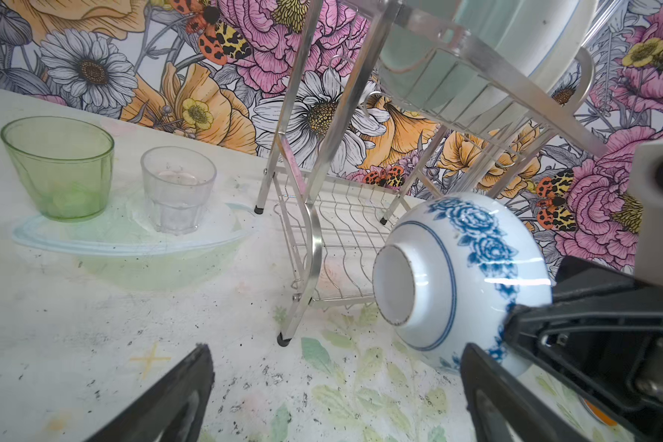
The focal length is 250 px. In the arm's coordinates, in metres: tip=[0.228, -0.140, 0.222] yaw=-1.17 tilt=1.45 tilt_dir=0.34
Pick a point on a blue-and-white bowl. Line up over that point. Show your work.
Blue-and-white bowl: at (460, 266)
Going straight down, the gripper lands: below the picture
Error right in the picture ≈ 0.060 m
Error up in the picture ≈ 0.046 m
Picture right, in the arm's axes = (cos(yaw), sin(yaw)) = (cos(-1.17), sin(-1.17)) = (0.390, -0.921)
Picture up, in the arm's axes = (-sin(yaw), cos(yaw)) = (0.921, 0.390)
Move = error right · picture right + error up · picture up = 0.060 · (0.390, -0.921) + 0.046 · (0.921, 0.390) = (0.066, -0.037) m
Goal = tip + move = (0.228, -0.140) + (0.066, -0.037) = (0.294, -0.177) m
Distance to move = √(0.066² + (-0.037)²) = 0.076 m
Lined up before moving (within 0.02 m)? 0.076 ≥ 0.02, so no
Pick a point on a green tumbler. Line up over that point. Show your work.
Green tumbler: at (58, 148)
Going straight down, the gripper lands: below the picture
Error right in the picture ≈ -0.290 m
Error up in the picture ≈ 0.246 m
Picture right, in the arm's axes = (cos(yaw), sin(yaw)) = (cos(-1.17), sin(-1.17)) = (0.390, -0.921)
Picture up, in the arm's axes = (-sin(yaw), cos(yaw)) = (0.921, 0.390)
Move = error right · picture right + error up · picture up = -0.290 · (0.390, -0.921) + 0.246 · (0.921, 0.390) = (0.113, 0.363) m
Goal = tip + move = (0.228, -0.140) + (0.113, 0.363) = (0.341, 0.223) m
Distance to move = √(0.113² + 0.363²) = 0.380 m
Lined up before moving (within 0.02 m)? 0.380 ≥ 0.02, so no
